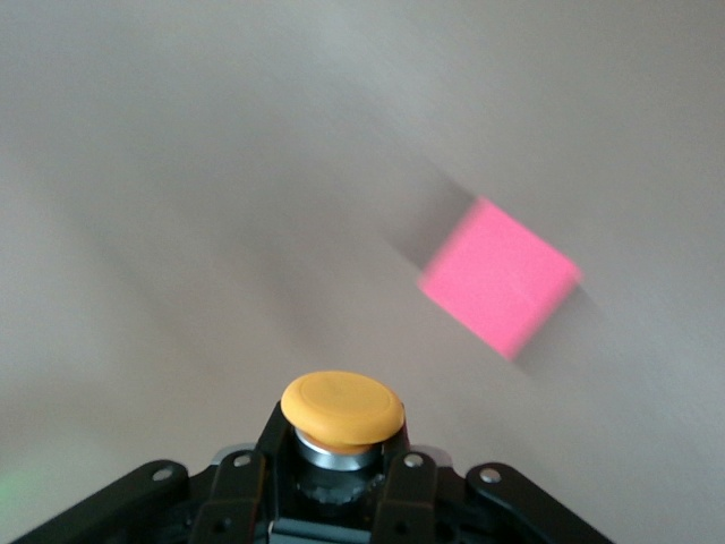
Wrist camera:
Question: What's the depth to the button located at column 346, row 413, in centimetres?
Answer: About 12.9 centimetres

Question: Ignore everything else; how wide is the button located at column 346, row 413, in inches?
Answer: About 1.4 inches

